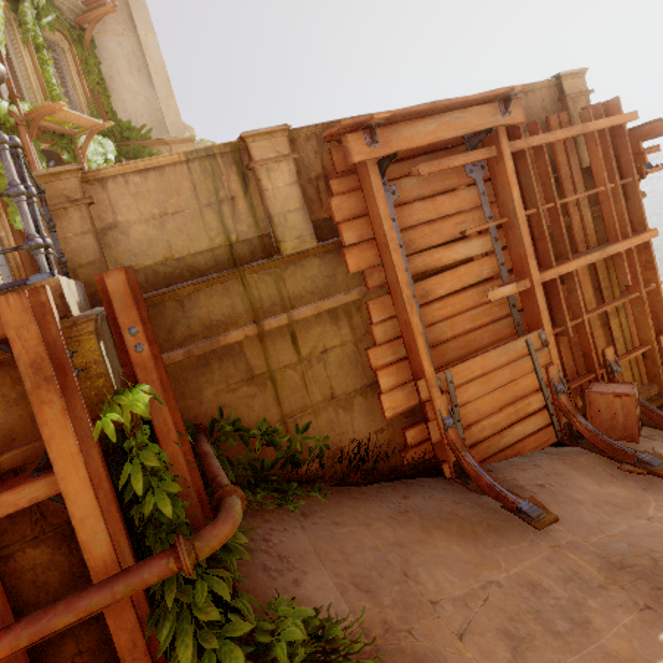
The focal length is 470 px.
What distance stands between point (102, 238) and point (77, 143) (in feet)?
33.0

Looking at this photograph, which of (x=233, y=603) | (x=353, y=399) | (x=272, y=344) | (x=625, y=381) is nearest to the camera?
(x=233, y=603)

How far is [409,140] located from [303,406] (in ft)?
11.3

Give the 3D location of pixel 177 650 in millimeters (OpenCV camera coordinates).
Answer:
(-953, 1930, 3045)

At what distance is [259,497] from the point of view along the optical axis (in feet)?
17.3

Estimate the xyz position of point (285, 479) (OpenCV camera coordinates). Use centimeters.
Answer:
(-55, 173, 576)

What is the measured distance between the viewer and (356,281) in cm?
598

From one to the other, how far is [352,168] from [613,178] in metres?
4.41

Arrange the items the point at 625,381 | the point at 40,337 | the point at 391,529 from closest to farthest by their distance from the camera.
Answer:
the point at 40,337
the point at 391,529
the point at 625,381

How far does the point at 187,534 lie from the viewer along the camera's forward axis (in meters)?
3.27

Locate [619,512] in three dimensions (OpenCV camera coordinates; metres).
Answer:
(2.96, 1.84, 5.26)

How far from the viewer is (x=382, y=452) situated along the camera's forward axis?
6.31 metres

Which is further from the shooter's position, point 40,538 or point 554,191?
point 554,191

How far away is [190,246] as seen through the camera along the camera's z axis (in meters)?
5.22

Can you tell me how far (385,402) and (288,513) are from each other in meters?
1.78

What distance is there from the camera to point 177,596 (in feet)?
10.2

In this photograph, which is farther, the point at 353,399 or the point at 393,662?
the point at 353,399

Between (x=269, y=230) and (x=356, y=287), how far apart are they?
4.33ft

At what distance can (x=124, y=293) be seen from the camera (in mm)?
3192

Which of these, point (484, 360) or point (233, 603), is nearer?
point (233, 603)

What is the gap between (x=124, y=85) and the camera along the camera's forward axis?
1523cm

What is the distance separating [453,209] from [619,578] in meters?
4.28

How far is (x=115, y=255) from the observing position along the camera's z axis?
193 inches
